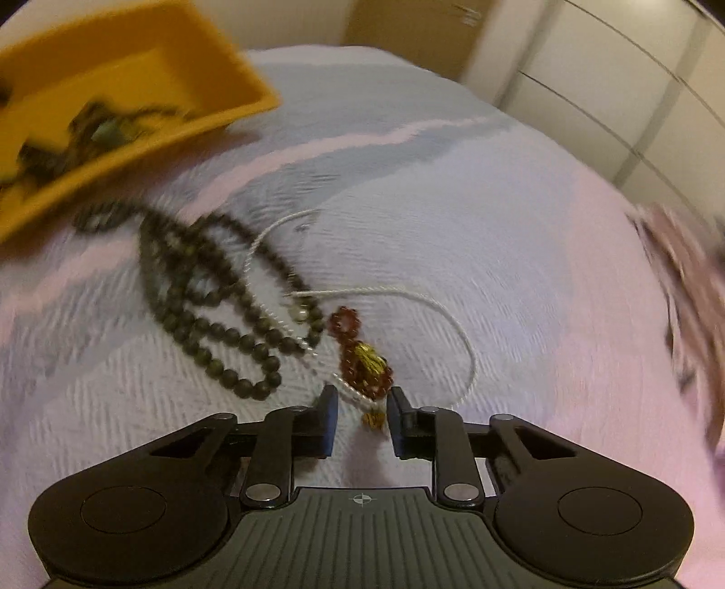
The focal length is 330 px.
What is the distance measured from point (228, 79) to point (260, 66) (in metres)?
0.317

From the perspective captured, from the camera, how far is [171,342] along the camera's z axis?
0.139 meters

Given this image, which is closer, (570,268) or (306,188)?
(306,188)

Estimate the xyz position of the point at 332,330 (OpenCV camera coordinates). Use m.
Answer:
(-0.015, 0.010, 0.184)

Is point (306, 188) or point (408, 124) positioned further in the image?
point (408, 124)

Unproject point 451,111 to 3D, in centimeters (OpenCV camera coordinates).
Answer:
(20.0, -44.2, 62.7)

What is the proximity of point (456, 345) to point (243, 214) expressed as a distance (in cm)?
15.8

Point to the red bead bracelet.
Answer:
(363, 358)

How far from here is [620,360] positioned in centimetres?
24.3

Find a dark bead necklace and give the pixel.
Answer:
(218, 308)

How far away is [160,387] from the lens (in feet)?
0.384

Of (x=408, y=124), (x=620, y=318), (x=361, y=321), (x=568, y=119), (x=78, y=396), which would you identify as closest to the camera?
(x=78, y=396)

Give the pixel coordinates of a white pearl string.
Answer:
(473, 359)

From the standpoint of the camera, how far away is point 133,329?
0.130 metres

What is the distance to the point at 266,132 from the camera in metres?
0.275

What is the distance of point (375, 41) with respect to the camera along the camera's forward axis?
1.724 m

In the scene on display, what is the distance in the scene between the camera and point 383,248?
0.220m

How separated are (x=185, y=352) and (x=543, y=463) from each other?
0.145 m

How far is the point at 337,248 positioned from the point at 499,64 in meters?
2.106

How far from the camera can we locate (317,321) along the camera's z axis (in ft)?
0.601
